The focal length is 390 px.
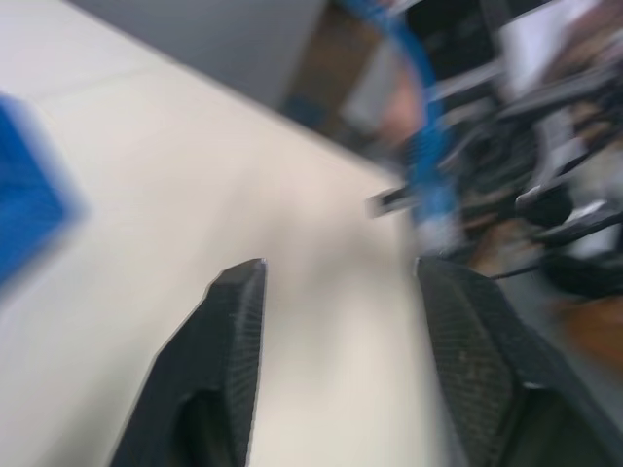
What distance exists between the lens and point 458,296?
0.241ft

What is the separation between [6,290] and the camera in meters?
0.19

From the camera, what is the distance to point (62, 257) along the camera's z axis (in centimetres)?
21.7

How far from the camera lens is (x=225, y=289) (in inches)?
3.10

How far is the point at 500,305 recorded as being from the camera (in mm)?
70

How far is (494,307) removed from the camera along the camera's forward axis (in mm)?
69

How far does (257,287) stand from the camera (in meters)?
0.09

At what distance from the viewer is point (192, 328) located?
69 millimetres
